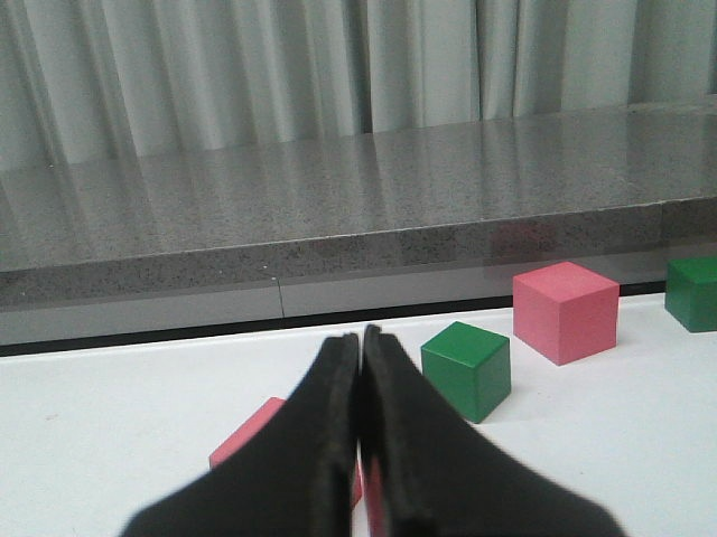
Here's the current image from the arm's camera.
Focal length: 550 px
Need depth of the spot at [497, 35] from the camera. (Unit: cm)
105.5 centimeters
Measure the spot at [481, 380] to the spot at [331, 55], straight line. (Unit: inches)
33.4 inches
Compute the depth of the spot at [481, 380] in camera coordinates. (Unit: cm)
39.7 centimeters
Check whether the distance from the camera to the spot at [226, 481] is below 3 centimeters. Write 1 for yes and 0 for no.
0
